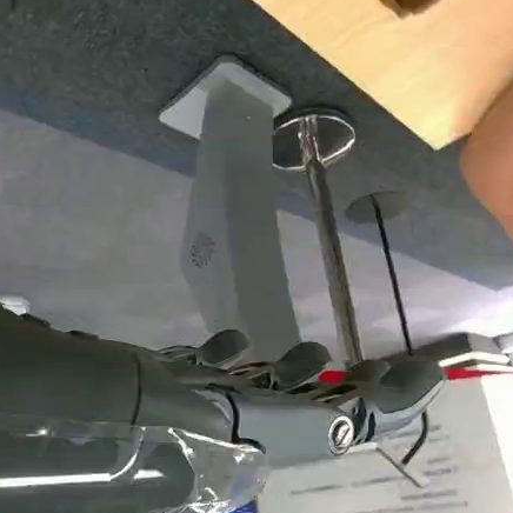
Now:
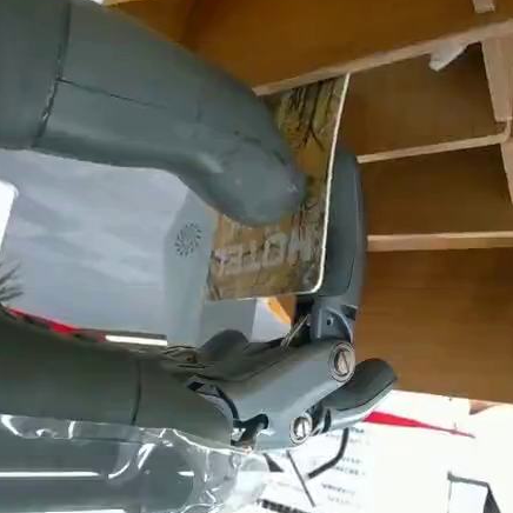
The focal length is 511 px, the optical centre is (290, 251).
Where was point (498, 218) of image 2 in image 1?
out of view
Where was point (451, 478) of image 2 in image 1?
out of view
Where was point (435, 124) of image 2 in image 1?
out of view
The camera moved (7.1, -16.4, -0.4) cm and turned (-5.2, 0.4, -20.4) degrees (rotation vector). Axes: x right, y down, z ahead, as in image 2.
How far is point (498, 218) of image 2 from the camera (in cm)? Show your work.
Same point in image 1: out of view, so can't triangulate
Depth: about 13.6 cm
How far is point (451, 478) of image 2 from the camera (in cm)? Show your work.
Same point in image 1: out of view, so can't triangulate
Depth: about 524.6 cm
